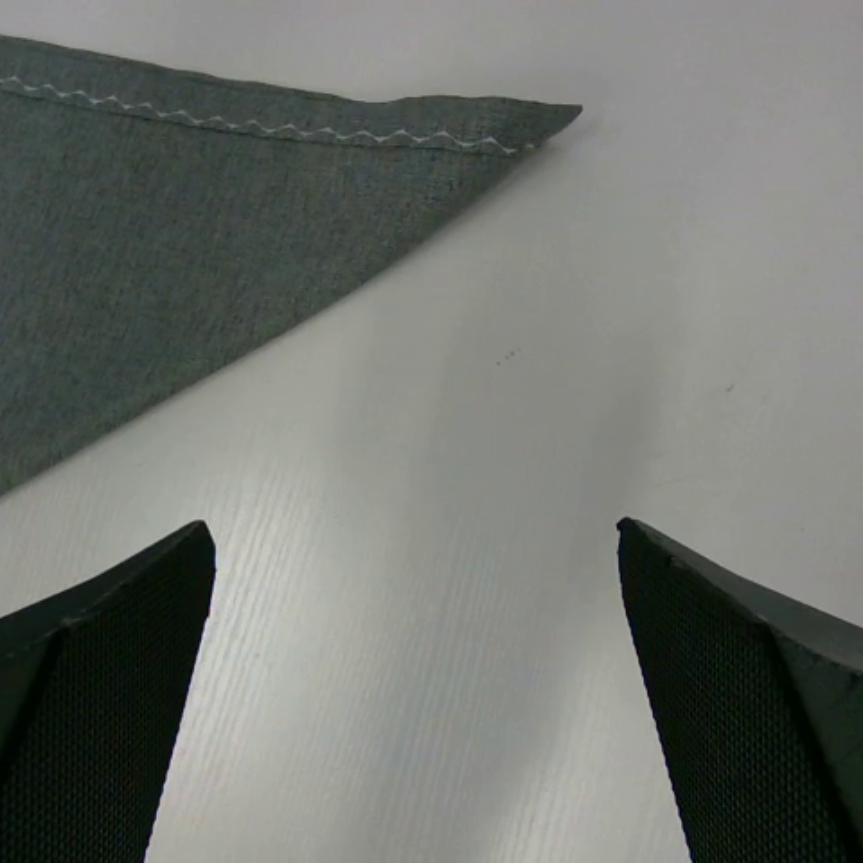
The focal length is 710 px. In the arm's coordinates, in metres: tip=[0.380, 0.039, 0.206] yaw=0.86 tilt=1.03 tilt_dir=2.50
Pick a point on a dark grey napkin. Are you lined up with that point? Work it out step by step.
Dark grey napkin: pixel (87, 229)
Where the gripper would land if lowered straight down: (466, 542)
Error right in the picture ~ -0.207 m
Error up in the picture ~ 0.175 m
Picture right, in the arm's axes = (cos(yaw), sin(yaw)) = (cos(0.86), sin(0.86)) = (0.652, 0.758)
Picture up, in the arm's axes = (-sin(yaw), cos(yaw)) = (-0.758, 0.652)
Move = error right * picture right + error up * picture up = -0.207 * (0.652, 0.758) + 0.175 * (-0.758, 0.652) = (-0.268, -0.043) m
Goal = tip + move = (0.380, 0.039) + (-0.268, -0.043) = (0.112, -0.004) m
Length of the move = sqrt((-0.268)**2 + (-0.043)**2) = 0.271 m
Lined up (within 0.02 m)? 0.271 >= 0.02, so no
